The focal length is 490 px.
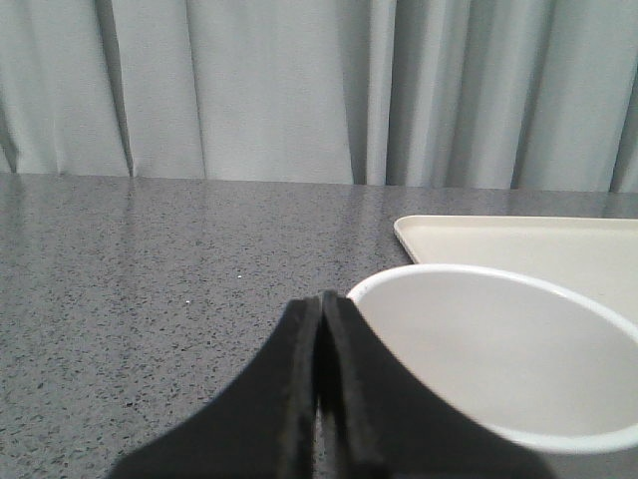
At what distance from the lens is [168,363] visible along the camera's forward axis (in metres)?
0.264

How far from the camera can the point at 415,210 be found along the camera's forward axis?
54.3 centimetres

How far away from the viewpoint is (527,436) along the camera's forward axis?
112 mm

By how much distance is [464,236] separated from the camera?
0.465 metres

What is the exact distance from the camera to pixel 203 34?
0.561 meters

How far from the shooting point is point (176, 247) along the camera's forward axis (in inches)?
16.22

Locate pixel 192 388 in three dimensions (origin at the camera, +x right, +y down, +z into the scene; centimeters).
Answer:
(-6.4, 8.6, 24.6)

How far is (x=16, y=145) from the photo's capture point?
1.941ft

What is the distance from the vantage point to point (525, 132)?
0.669m

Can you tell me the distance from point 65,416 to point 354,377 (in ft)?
0.654

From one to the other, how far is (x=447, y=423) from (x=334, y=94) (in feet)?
1.835

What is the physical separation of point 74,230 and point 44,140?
0.217 metres

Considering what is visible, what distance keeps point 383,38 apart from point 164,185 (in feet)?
1.021

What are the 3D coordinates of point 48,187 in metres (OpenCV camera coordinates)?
(-0.304, -0.034, 0.552)

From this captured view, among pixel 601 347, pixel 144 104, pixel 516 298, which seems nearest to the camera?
pixel 601 347

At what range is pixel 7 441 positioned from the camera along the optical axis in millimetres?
209

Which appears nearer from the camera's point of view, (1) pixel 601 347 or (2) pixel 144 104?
(1) pixel 601 347

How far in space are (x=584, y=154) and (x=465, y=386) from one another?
571mm

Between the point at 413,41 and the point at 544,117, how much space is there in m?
0.209

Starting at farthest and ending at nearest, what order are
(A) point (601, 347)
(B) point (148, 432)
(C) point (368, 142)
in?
(C) point (368, 142) → (B) point (148, 432) → (A) point (601, 347)

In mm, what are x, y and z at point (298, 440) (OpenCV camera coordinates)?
(-3, 30, 65)

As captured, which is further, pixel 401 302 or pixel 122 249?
pixel 122 249

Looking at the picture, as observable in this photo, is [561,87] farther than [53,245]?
Yes
